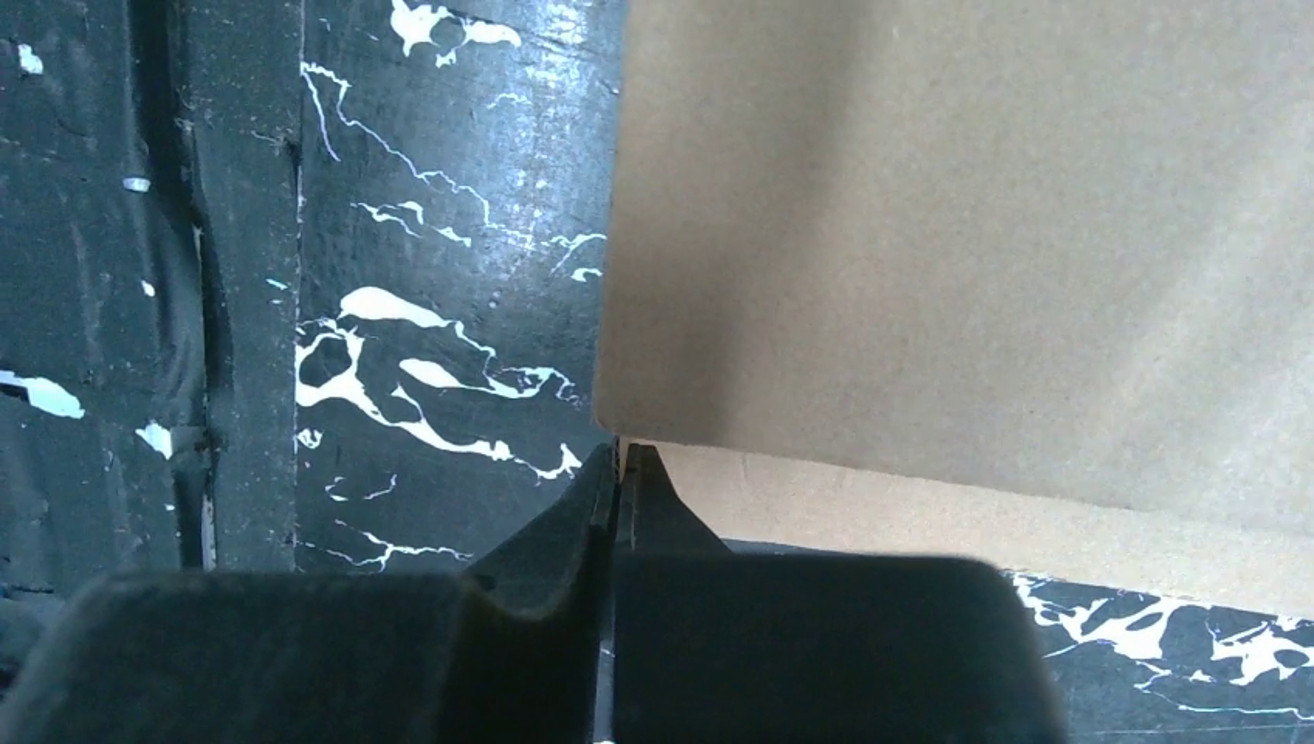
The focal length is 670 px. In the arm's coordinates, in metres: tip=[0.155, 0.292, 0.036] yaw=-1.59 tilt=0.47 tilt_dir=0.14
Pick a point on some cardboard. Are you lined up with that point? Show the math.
Cardboard: pixel (959, 254)
Going straight down, the gripper lands at: (629, 427)
Gap right in the image ≈ 0.070 m
Gap up in the image ≈ 0.044 m
Image right, in the arm's axes = (cos(yaw), sin(yaw)) = (cos(-1.59), sin(-1.59)) = (-0.019, -1.000)
Image up, in the arm's axes = (-sin(yaw), cos(yaw)) = (1.000, -0.019)
Move = gap right × image right + gap up × image up = 0.070 × (-0.019, -1.000) + 0.044 × (1.000, -0.019) = (0.043, -0.071) m
New position = tip + move = (0.155, 0.292) + (0.043, -0.071) = (0.198, 0.221) m
Length of the move = √(0.043² + (-0.071)²) = 0.083 m
Lined up (within 0.02 m)? 0.083 ≥ 0.02, so no
